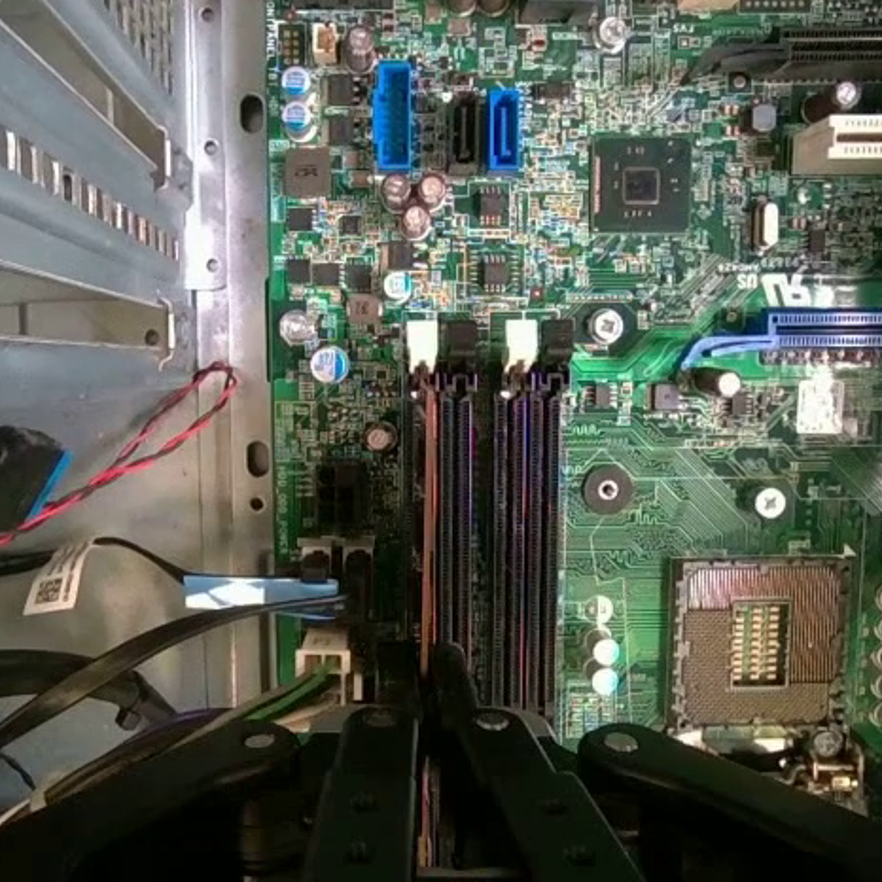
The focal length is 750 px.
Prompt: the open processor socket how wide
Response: about 4.1cm

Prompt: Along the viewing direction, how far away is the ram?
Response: about 16.8cm

